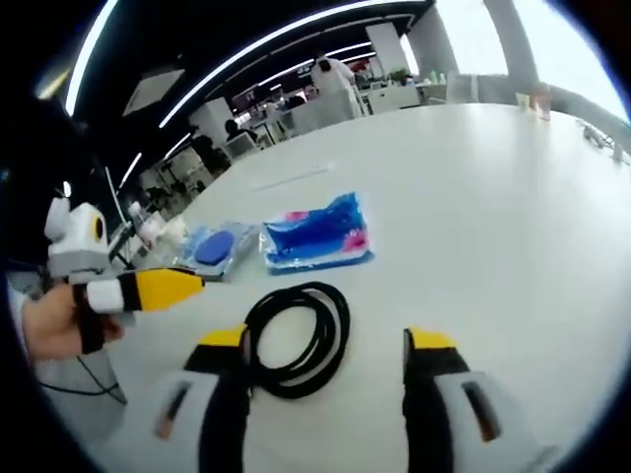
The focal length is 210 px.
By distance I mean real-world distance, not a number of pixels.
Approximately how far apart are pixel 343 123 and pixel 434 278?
2.883 feet

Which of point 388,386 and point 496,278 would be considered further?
point 496,278

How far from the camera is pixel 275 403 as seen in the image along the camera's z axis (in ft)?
0.41

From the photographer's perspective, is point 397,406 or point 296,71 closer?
point 397,406

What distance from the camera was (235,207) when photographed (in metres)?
0.49

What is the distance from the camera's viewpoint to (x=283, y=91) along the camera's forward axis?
8.741ft

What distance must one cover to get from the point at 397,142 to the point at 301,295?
1.395ft

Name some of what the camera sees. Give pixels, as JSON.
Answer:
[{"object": "clear bag", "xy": [212, 248]}, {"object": "cable", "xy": [296, 335]}]

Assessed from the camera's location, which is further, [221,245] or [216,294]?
[221,245]

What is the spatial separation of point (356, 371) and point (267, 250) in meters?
0.18

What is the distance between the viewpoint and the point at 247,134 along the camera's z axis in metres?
2.41

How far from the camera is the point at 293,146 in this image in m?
0.80

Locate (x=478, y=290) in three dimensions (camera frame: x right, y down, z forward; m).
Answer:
(0.130, 0.043, 0.135)

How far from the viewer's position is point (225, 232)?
0.36m

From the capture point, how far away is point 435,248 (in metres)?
0.19

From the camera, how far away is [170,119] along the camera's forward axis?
11.711 ft

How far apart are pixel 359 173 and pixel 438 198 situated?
169 mm

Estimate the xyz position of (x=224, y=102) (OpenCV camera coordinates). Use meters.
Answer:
(-2.836, -3.872, 4.385)
